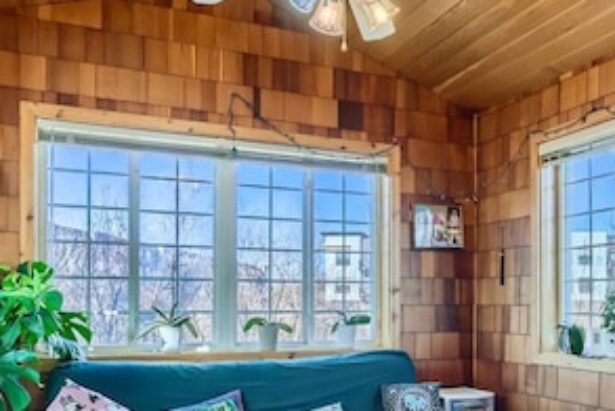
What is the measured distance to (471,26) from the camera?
365cm

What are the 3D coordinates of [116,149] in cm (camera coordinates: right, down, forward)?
(-104, -29, 392)

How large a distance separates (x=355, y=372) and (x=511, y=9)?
209 cm

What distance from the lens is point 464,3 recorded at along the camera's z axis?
3.48 metres

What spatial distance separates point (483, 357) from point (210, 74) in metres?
2.48

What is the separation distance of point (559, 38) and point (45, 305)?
2871mm

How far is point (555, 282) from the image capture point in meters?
3.84

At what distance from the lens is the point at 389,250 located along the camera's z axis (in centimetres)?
428

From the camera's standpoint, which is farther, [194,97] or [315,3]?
[194,97]

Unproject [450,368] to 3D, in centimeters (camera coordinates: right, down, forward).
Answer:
(97, 110, 431)

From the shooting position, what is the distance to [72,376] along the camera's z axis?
3.32 metres

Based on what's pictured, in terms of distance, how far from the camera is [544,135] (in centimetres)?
393

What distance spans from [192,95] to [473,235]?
203cm

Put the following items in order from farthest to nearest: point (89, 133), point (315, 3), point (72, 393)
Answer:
point (89, 133)
point (72, 393)
point (315, 3)

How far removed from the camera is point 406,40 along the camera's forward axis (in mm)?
4044

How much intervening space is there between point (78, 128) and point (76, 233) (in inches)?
22.2

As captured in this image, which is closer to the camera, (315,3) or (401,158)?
(315,3)

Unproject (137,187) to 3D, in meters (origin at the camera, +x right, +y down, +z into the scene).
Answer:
(-0.94, -0.08, 3.93)

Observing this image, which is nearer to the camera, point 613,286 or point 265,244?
point 613,286

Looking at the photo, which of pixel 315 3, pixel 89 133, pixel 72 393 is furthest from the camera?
pixel 89 133

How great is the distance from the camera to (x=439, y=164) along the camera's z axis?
4495 mm

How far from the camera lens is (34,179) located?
3.71 m

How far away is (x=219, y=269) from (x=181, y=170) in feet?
2.00
